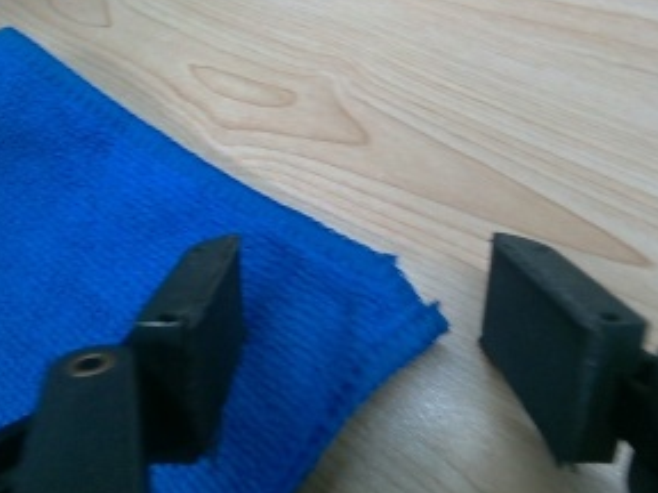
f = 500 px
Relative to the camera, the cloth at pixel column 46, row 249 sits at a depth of 10.4 cm.
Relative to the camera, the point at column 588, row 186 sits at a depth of 12.0 cm.
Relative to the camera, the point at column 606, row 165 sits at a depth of 12.2 cm.
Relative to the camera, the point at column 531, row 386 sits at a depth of 7.8 cm.
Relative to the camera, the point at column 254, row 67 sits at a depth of 14.7 cm.
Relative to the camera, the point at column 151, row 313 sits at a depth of 6.7 cm.
